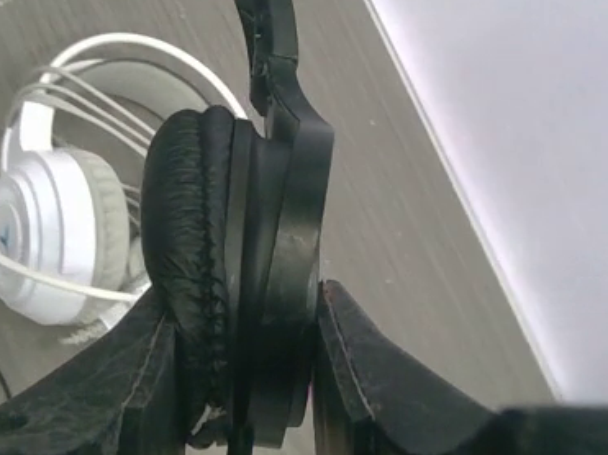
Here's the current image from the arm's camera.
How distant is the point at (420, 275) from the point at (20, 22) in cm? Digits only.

40.6

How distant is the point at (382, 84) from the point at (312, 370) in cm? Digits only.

61.0

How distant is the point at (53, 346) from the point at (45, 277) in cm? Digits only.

12.5

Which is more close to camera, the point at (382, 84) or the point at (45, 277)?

point at (45, 277)

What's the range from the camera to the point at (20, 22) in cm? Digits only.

47.7

